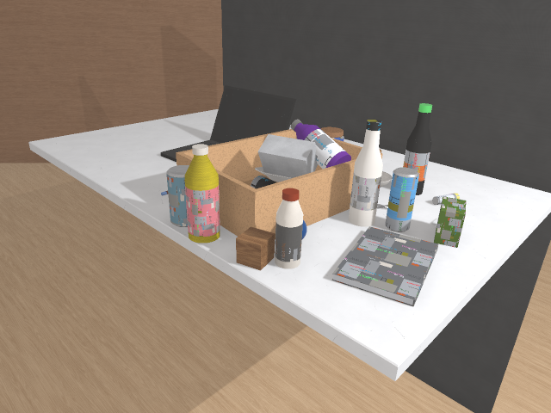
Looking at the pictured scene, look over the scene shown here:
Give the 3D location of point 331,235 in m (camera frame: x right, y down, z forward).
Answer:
(0.119, 0.062, 0.913)

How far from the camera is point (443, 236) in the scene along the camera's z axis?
0.881m

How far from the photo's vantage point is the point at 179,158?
3.295 feet

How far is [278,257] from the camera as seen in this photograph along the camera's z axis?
78.9cm

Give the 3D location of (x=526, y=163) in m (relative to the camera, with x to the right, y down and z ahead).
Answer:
(0.696, -0.121, 1.186)

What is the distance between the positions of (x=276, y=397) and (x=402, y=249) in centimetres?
99.4

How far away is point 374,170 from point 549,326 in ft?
5.379

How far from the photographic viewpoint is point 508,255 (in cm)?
89.2

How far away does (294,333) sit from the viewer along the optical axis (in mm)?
1888

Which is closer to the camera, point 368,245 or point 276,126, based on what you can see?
point 368,245

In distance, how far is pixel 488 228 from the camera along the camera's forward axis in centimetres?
96.3

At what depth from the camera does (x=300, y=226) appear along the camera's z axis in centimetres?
76.3

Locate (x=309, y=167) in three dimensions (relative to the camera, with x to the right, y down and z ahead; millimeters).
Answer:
(80, -93, 1011)

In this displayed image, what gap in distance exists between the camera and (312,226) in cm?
94.7

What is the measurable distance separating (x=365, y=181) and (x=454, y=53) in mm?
603

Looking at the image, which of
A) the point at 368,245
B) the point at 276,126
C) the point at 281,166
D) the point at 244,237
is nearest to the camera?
the point at 244,237

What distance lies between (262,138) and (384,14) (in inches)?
23.51

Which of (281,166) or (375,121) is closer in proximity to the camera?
(375,121)

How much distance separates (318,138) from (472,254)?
427 millimetres

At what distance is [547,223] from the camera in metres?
1.192

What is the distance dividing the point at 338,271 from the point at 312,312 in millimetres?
111

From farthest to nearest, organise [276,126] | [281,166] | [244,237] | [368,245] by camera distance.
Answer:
[276,126]
[281,166]
[368,245]
[244,237]
